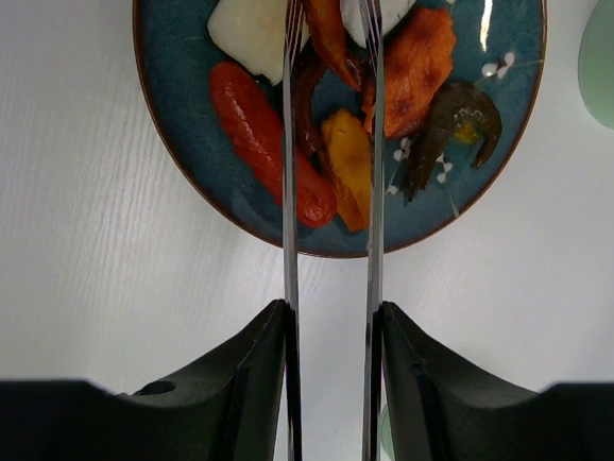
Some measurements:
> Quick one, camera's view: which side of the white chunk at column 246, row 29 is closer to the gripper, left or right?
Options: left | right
right
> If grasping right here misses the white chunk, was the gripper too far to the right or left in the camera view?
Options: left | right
right
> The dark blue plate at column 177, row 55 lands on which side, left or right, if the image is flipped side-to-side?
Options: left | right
right
